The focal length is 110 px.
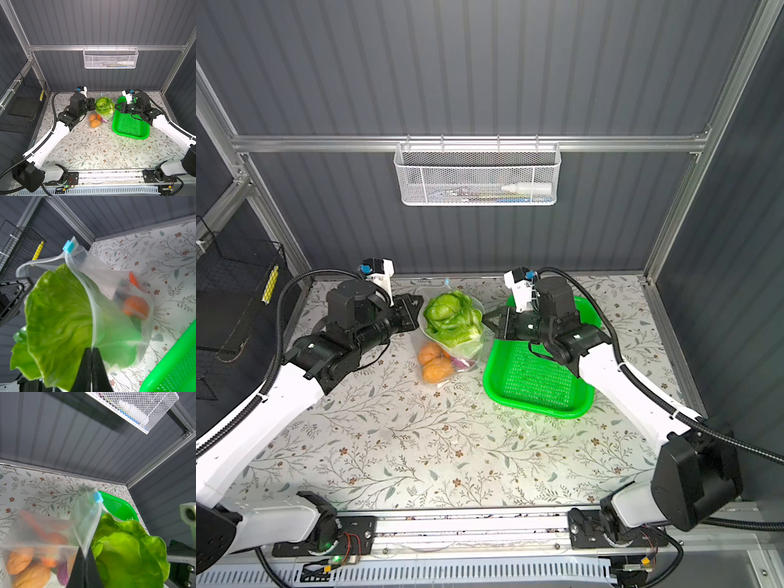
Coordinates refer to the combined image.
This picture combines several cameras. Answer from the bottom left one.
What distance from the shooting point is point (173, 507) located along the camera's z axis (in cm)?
68.0

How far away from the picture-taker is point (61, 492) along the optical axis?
1.596 feet

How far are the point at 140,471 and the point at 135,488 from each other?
0.118m

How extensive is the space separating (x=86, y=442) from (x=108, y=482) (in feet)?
1.044

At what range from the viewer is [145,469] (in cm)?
80.0

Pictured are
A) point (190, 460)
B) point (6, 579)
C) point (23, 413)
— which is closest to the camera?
point (6, 579)

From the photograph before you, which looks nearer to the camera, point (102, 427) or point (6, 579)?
point (6, 579)

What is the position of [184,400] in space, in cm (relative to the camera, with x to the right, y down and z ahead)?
(33.9, -33.4, 48.5)

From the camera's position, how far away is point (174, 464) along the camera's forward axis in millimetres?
695

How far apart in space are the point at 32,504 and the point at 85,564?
0.390 m

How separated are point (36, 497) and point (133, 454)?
553 mm

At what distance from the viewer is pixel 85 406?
380 mm

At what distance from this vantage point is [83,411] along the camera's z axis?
0.390 m

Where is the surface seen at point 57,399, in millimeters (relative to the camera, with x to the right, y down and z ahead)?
(-129, -268, 334)

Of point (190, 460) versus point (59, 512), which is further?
point (190, 460)

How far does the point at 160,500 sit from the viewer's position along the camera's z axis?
73.6cm

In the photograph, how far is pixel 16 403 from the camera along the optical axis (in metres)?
0.304
